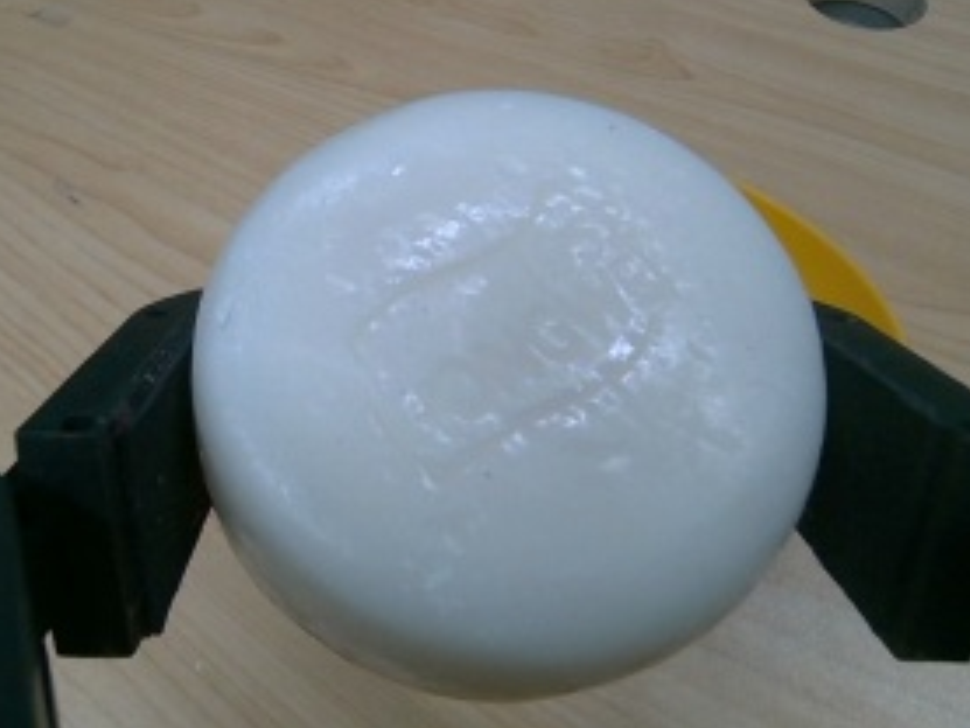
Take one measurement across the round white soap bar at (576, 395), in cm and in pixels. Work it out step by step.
Actual size ≈ 6.2 cm
Opposite edges: (197, 395), (821, 395)
Apparent size = 821 - 197 = 624 px
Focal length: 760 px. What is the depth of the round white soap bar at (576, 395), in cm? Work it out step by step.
Depth = focal length · actual size / apparent size = 760 · 6.2 / 624 = 7.6 cm
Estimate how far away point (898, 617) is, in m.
0.073
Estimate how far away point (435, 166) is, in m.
0.082
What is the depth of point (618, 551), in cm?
6.7
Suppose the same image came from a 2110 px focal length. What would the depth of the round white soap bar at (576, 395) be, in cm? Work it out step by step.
Depth = focal length · actual size / apparent size = 2110 · 6.2 / 624 = 21.0 cm
